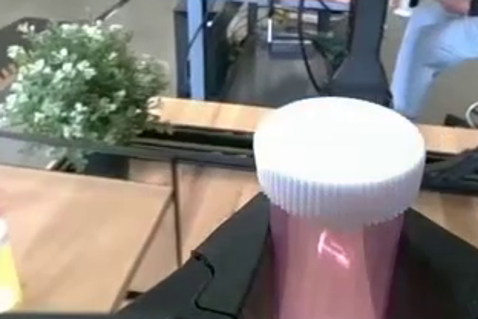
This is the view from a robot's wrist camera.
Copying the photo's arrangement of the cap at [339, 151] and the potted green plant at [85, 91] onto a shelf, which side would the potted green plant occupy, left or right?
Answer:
left
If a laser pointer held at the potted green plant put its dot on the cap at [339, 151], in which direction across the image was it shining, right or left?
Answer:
right
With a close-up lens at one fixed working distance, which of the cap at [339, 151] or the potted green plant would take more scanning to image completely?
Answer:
the potted green plant
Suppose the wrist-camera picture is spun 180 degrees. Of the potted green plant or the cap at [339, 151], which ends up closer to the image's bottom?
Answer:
the potted green plant
